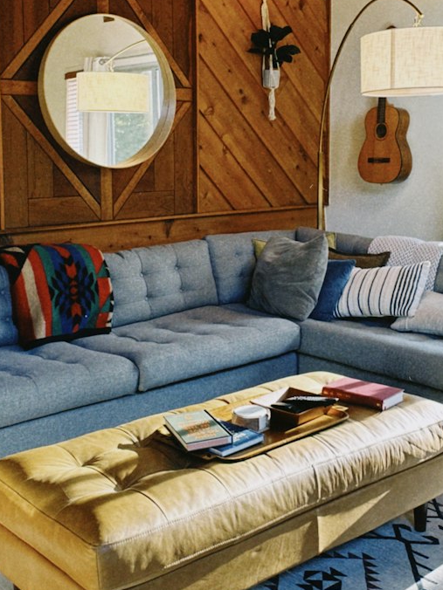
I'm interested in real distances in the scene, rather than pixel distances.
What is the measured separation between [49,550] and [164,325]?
203 cm

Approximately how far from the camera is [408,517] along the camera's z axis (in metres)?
3.20

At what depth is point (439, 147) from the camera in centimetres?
511

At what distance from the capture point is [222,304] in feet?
15.6

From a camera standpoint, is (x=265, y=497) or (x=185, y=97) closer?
(x=265, y=497)

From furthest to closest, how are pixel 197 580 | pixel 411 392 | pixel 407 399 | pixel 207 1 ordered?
pixel 207 1 > pixel 411 392 > pixel 407 399 > pixel 197 580

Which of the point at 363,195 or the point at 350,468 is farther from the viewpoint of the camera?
the point at 363,195

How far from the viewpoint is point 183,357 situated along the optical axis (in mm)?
3721

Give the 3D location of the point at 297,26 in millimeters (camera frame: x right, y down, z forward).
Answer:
(507, -1786, 5407)

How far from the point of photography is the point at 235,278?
4.77 meters

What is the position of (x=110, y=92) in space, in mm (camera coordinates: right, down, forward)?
(-606, -1102, 4467)

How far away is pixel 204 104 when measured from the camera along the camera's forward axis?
4.94 meters

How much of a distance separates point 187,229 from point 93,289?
3.66 ft

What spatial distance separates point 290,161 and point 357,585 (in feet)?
10.8

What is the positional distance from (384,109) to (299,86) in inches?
24.2

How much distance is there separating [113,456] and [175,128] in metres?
2.67

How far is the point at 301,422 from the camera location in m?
2.83

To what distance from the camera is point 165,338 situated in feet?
13.0

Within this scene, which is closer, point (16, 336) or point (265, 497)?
point (265, 497)

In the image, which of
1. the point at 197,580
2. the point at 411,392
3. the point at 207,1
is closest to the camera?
the point at 197,580

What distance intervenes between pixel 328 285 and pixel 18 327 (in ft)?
5.14

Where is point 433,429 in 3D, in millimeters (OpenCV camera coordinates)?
(733, 459, 2972)

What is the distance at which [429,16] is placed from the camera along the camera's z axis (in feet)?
16.5
